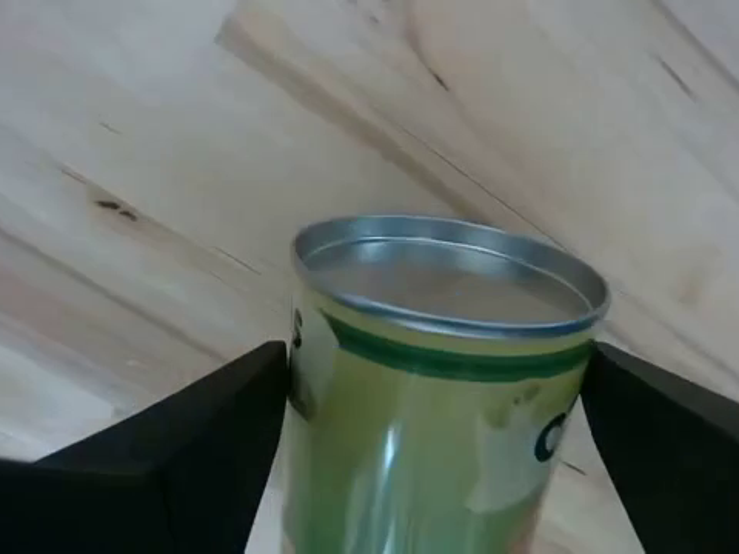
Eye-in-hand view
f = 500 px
What depth would a depth sensor at the camera report for the point at 193,76? I need it in inches.
4.9
What's the depth of the lone can at 438,383 in this frame? I need it in inches.
3.1
What's the distance to the point at 628,479 from the camera position? I need it in inches.
3.3
is the point at 362,254 nearer to camera compared to the point at 719,360
yes
closer one? the point at 699,408 / the point at 345,105
point at 699,408
